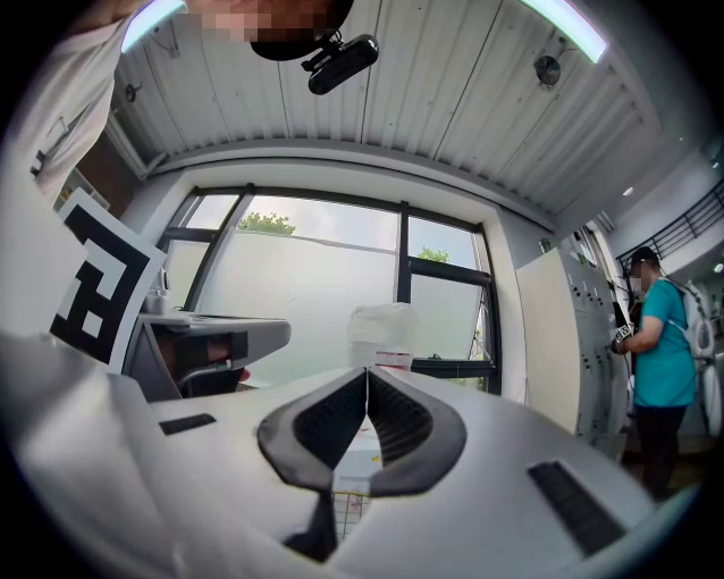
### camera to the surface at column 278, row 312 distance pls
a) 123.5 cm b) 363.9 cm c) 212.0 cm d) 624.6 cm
a)

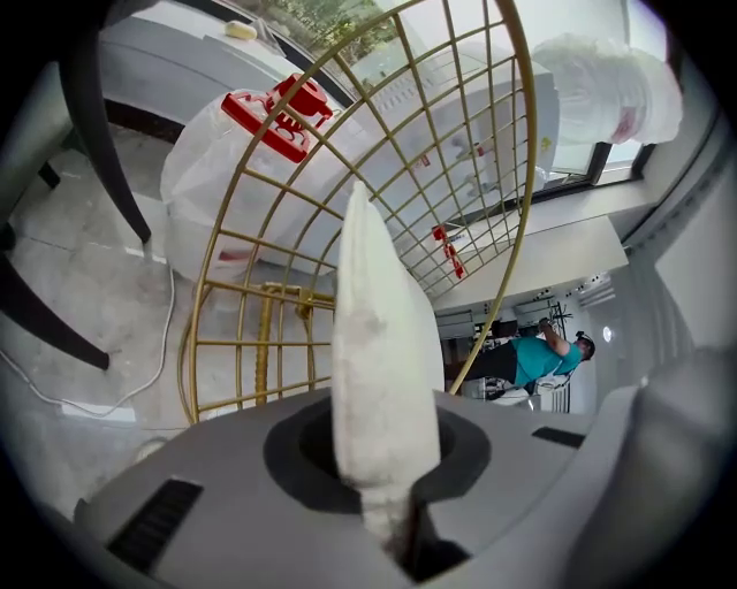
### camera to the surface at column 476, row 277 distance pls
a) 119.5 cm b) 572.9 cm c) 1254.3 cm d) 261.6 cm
a)

